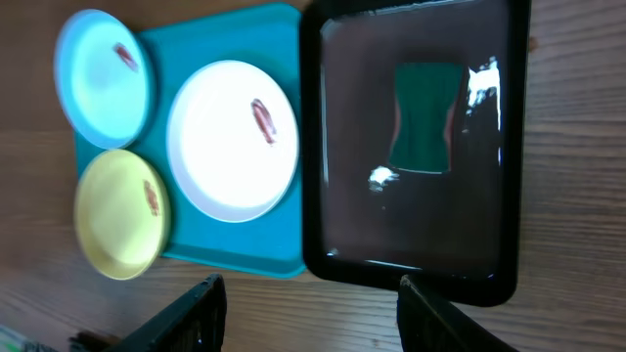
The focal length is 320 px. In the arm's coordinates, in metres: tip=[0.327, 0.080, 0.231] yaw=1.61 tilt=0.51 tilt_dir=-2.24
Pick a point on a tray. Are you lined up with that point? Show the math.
Tray: at (248, 34)
Going straight down, the gripper lands at: (406, 187)
Offset right in the image ≈ -0.183 m
Offset up in the image ≈ 0.168 m
Image right, in the arm's axes = (cos(yaw), sin(yaw)) = (cos(1.61), sin(1.61)) = (-0.039, 0.999)
Image up, in the arm's axes = (-sin(yaw), cos(yaw)) = (-0.999, -0.039)
Move = offset right × image right + offset up × image up = -0.183 × (-0.039, 0.999) + 0.168 × (-0.999, -0.039) = (-0.161, -0.189) m
Goal = tip + move = (0.327, 0.080) + (-0.161, -0.189) = (0.166, -0.109) m
Length of the move = √((-0.161)² + (-0.189)²) = 0.248 m
Lined up (within 0.02 m)? 0.248 ≥ 0.02, so no
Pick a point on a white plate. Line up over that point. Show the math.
White plate: at (233, 156)
Going straight down, the gripper lands at: (406, 187)
Offset right in the image ≈ -0.203 m
Offset up in the image ≈ 0.026 m
Image right, in the arm's axes = (cos(yaw), sin(yaw)) = (cos(1.61), sin(1.61)) = (-0.039, 0.999)
Image up, in the arm's axes = (-sin(yaw), cos(yaw)) = (-0.999, -0.039)
Move = offset right × image right + offset up × image up = -0.203 × (-0.039, 0.999) + 0.026 × (-0.999, -0.039) = (-0.018, -0.204) m
Goal = tip + move = (0.327, 0.080) + (-0.018, -0.204) = (0.309, -0.124) m
Length of the move = √((-0.018)² + (-0.204)²) = 0.205 m
Lined up already (within 0.02 m)? 0.205 ≥ 0.02, so no
